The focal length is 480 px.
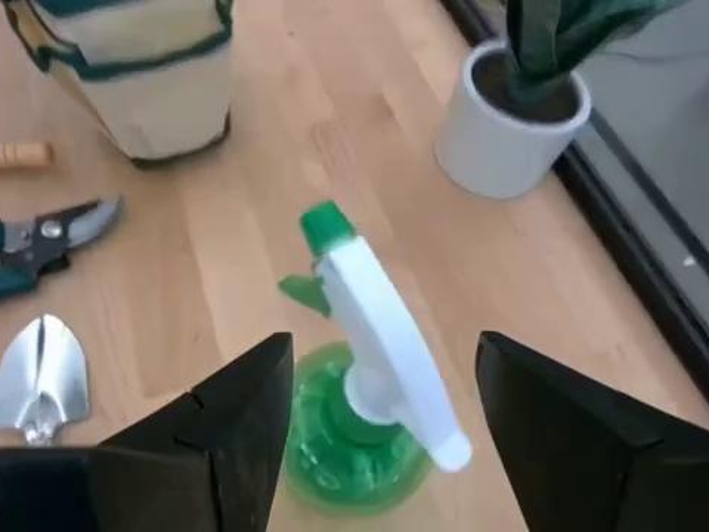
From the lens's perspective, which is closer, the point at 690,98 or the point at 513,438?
the point at 513,438

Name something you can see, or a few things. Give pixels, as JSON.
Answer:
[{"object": "green spray bottle", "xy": [364, 386]}]

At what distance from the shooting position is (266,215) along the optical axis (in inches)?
13.55

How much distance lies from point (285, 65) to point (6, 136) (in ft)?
0.744

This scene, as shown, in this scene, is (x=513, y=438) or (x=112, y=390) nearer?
(x=513, y=438)

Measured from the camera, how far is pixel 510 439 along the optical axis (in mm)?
90

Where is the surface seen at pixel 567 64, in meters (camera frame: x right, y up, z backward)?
(0.127, 0.121, -0.292)

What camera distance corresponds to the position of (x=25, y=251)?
0.954 ft

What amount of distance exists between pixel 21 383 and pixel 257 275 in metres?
0.148

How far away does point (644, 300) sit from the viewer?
35.2 cm

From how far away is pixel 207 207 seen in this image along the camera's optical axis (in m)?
0.339

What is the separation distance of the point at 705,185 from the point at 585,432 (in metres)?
2.010

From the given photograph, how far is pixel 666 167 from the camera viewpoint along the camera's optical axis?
1689 millimetres

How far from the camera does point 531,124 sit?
323mm

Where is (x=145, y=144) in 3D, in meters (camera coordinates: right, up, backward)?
(-0.141, 0.082, -0.318)

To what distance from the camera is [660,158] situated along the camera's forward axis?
1.709 m

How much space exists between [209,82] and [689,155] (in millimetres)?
1940

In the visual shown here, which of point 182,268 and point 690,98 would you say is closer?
point 182,268
